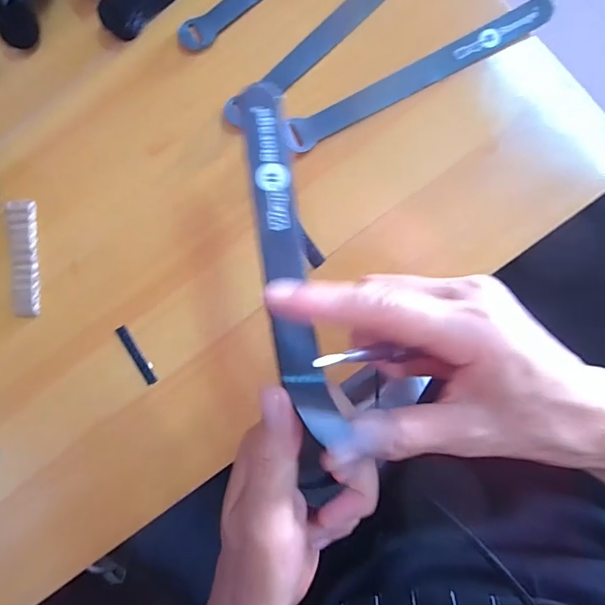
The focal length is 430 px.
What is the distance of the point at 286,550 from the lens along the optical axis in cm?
19.3

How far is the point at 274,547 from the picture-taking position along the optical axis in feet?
0.625

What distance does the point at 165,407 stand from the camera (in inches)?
12.37

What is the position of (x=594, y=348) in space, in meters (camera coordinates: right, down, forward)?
(0.249, 0.037, 0.384)

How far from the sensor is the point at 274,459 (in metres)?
0.189

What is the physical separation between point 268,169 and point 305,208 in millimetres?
104

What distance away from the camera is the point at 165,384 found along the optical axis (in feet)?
1.031

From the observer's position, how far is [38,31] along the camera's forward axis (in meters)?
0.303

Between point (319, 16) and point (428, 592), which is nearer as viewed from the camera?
point (319, 16)

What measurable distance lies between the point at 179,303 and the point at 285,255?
0.144 metres

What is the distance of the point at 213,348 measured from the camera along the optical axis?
0.317 metres

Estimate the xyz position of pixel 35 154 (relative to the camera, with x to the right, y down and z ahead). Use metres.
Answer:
(-0.204, -0.113, 0.311)

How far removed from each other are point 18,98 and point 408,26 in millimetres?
296

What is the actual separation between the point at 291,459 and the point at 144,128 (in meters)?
0.249

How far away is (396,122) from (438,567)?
325mm

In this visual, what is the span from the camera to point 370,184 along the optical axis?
0.290 m

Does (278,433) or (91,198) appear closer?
(278,433)

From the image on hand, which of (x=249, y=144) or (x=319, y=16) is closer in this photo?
(x=249, y=144)

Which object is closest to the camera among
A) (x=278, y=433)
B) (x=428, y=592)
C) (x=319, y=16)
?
(x=278, y=433)

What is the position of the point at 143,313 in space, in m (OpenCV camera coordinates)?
(-0.116, 0.007, 0.313)

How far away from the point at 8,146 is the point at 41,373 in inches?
6.92

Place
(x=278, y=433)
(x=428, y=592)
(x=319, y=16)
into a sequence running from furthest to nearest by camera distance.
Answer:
(x=428, y=592)
(x=319, y=16)
(x=278, y=433)

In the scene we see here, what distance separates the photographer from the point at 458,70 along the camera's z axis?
28.1 centimetres
